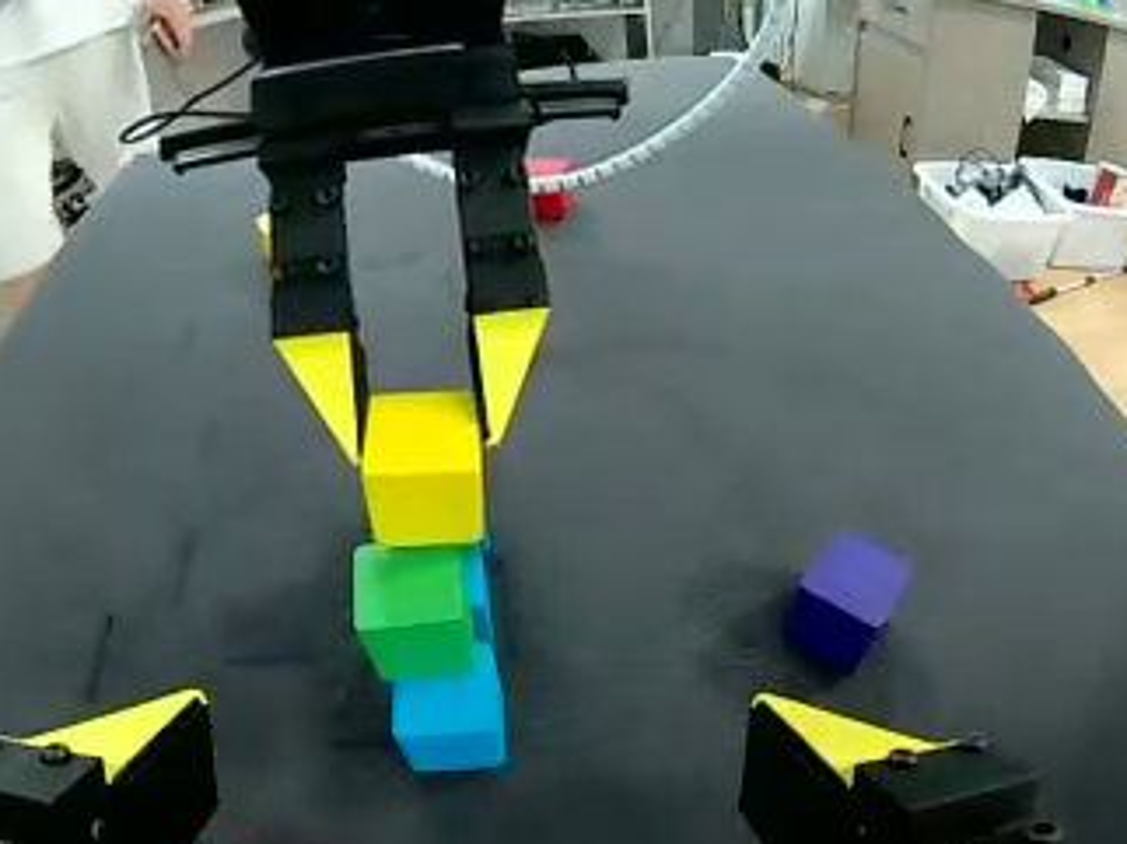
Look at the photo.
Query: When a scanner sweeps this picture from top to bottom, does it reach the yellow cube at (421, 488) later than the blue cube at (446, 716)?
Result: no
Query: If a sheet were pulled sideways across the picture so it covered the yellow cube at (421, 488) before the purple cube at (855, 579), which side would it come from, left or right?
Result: left
